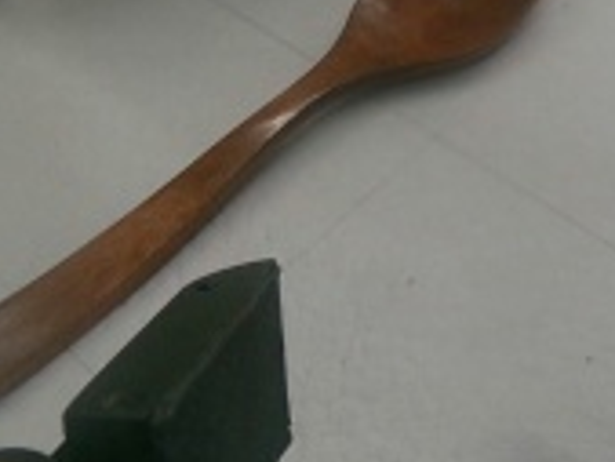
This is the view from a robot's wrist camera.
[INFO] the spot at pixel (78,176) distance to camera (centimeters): 20.5
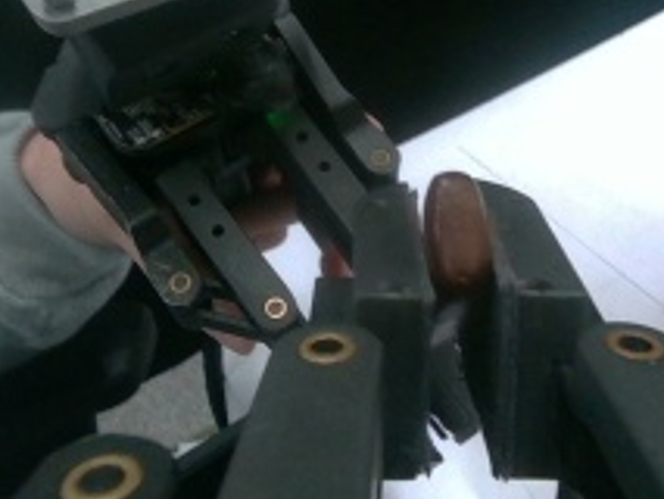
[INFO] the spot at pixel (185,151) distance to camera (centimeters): 17.6
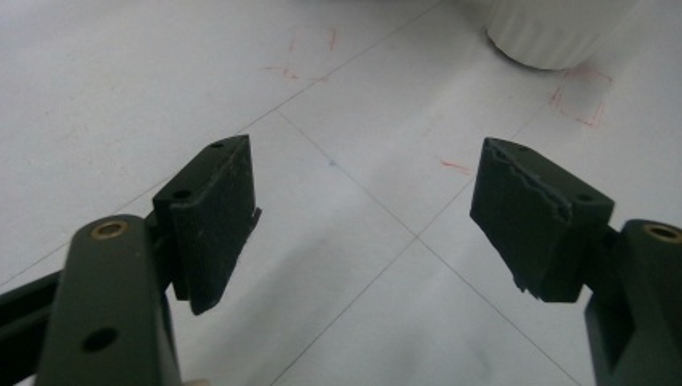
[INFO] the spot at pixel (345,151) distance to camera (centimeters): 16.5
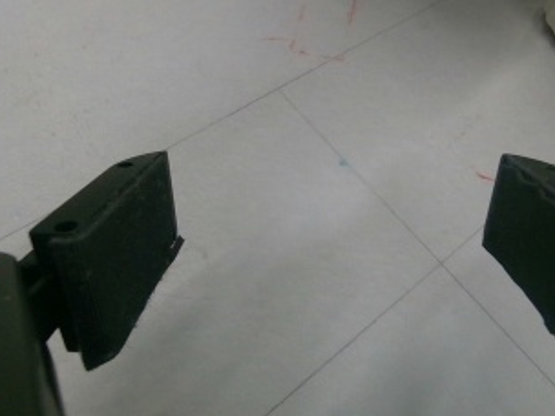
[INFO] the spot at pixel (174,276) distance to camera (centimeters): 12.8
